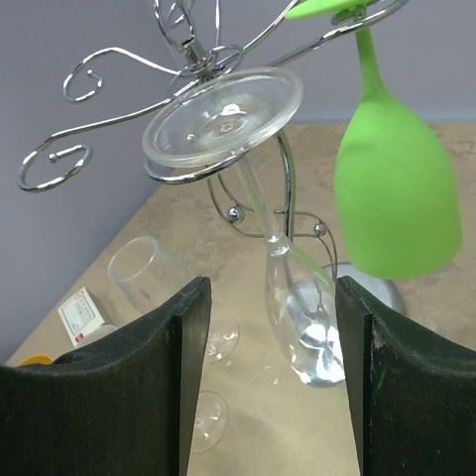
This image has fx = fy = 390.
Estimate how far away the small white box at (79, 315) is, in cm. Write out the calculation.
Physical span ~ 6.0 cm
Endpoints: (64, 325), (96, 306)
Span in the image = sqrt((96 - 64)**2 + (325 - 306)**2) = 37 px
Distance from the camera = focal length * physical span / span in the image = 390 * 6.0 / 37 = 63.2 cm
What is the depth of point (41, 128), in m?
0.679
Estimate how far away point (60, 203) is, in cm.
72.7
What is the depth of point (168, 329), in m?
0.095
